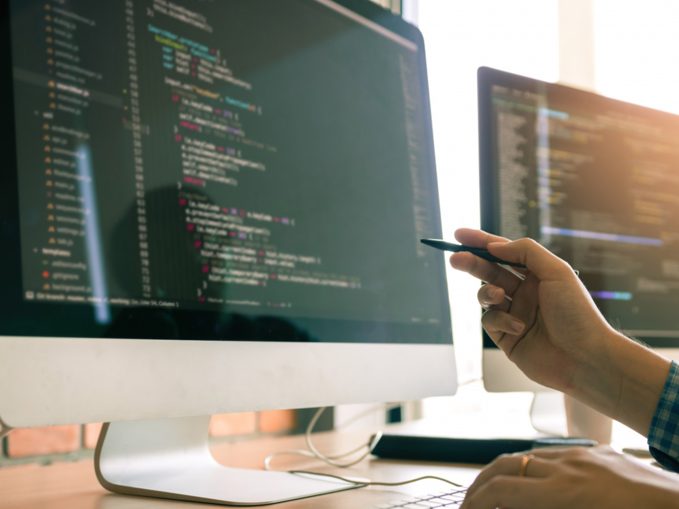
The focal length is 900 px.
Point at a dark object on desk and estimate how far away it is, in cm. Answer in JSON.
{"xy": [461, 447], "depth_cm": 97.2}
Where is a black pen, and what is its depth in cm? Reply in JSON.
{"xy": [472, 251], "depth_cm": 85.1}
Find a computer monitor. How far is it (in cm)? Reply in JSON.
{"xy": [622, 216], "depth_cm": 122.7}
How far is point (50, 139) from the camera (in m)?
0.700
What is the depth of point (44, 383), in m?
0.676
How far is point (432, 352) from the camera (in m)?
0.955
